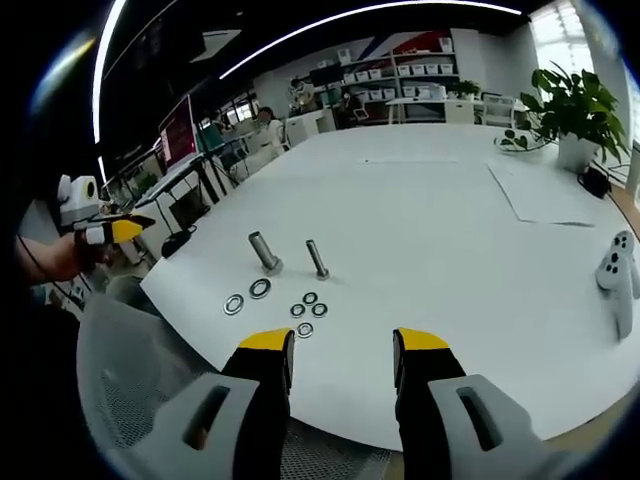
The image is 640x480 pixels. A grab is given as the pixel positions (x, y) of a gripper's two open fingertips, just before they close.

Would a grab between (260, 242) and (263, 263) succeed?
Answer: Yes

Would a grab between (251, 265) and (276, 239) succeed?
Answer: Yes

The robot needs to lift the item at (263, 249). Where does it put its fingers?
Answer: [[250, 263], [275, 240]]

